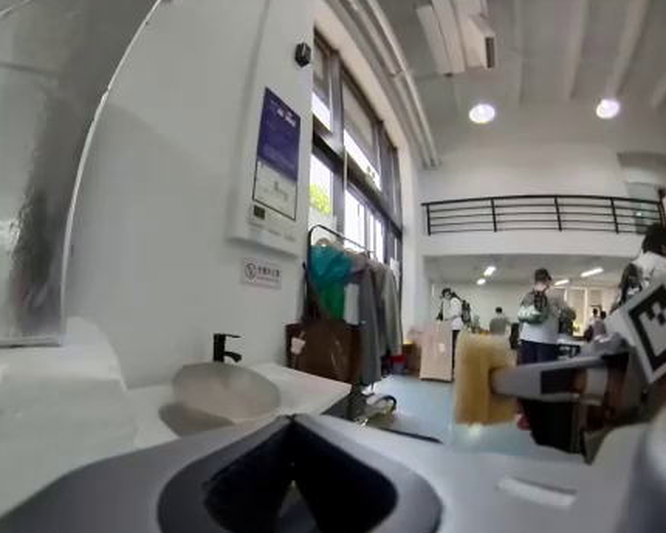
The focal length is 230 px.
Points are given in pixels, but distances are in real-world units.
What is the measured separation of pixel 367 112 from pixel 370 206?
1.864 m

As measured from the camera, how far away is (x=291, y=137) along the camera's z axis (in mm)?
1213

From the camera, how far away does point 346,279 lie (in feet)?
4.324

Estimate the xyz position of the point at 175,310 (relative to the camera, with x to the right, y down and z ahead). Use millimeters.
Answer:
(-504, 132, 634)

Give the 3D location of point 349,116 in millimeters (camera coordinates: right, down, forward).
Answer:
(275, -2023, 3023)

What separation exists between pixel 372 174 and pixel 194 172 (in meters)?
2.850

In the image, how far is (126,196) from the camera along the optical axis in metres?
0.520

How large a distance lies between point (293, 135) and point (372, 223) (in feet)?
6.959

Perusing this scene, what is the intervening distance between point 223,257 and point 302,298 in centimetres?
52.2

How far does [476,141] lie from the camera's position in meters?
5.070

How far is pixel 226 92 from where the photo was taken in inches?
34.53

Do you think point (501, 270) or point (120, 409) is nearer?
point (120, 409)

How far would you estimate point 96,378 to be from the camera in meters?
0.127

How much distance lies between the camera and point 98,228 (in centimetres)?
44.3

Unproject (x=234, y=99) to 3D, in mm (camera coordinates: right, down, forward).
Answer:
(-406, -780, 917)

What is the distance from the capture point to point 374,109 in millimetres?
3842

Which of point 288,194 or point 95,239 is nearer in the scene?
point 95,239

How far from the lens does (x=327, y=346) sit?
102.5 cm

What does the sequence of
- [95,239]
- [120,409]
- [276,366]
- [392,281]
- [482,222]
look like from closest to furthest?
[120,409] < [95,239] < [276,366] < [392,281] < [482,222]

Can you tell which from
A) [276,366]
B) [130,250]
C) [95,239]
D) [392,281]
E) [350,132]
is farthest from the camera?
[350,132]

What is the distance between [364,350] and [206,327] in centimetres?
79.1

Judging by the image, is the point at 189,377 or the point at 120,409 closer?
the point at 120,409

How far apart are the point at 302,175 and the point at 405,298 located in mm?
3557
